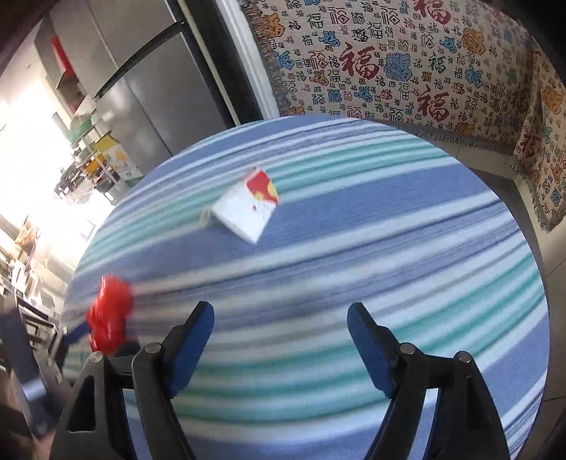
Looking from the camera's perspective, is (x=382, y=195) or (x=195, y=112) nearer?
(x=382, y=195)

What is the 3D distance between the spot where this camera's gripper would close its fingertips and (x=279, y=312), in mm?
24

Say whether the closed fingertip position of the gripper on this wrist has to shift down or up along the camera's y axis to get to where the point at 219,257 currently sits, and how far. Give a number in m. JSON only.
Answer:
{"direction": "up", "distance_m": 0.026}

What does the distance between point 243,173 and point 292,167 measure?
0.062 metres

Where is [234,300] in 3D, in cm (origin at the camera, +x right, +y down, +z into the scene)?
(-3.5, 4.3, 16.5)

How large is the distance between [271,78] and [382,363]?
2.610ft

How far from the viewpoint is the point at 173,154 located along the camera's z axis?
97.4 cm

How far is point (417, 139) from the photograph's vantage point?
0.222 metres

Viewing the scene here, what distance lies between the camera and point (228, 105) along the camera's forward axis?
2.147ft

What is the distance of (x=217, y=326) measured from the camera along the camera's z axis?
155 mm

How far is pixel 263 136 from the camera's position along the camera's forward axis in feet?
0.982

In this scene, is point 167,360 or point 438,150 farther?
point 438,150

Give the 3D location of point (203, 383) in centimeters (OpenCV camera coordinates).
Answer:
(-5.6, 10.2, 13.1)

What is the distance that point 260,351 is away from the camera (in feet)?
0.451

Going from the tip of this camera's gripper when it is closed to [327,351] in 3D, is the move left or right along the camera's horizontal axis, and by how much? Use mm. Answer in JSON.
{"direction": "right", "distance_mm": 30}

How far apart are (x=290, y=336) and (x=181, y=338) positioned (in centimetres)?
8.3

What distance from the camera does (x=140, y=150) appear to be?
1025 mm

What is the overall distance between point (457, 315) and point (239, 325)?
0.536 feet

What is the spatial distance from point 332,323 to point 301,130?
0.265 m

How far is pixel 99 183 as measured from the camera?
1384 mm

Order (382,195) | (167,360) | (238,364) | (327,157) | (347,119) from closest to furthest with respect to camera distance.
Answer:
(167,360), (238,364), (382,195), (327,157), (347,119)

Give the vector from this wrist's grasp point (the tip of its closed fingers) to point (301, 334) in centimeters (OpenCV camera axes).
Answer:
(1.5, 2.4, 0.9)

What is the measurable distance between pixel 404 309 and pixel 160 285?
0.705ft

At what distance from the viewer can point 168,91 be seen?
63.8cm

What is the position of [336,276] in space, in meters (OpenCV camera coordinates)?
(0.042, 0.023, 0.155)

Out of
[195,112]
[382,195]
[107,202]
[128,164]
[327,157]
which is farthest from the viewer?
[107,202]

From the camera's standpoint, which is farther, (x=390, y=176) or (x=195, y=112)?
(x=195, y=112)
